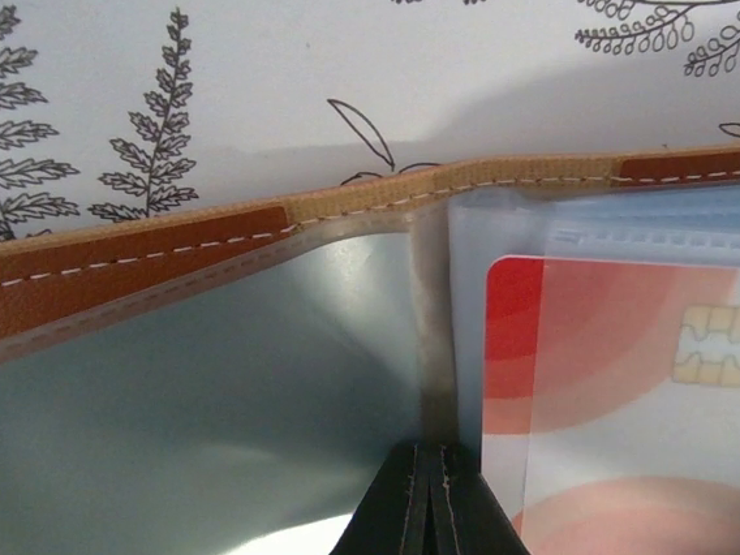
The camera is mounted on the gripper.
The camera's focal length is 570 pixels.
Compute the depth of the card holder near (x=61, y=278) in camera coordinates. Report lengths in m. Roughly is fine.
about 0.07 m

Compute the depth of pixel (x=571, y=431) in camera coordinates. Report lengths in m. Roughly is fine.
about 0.07 m

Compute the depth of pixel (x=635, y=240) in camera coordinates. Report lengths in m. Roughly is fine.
about 0.06 m

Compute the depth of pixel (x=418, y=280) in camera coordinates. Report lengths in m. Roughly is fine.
about 0.08 m

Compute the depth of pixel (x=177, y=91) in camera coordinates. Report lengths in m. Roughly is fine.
about 0.07 m

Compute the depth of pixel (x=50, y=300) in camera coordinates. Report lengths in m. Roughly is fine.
about 0.07 m

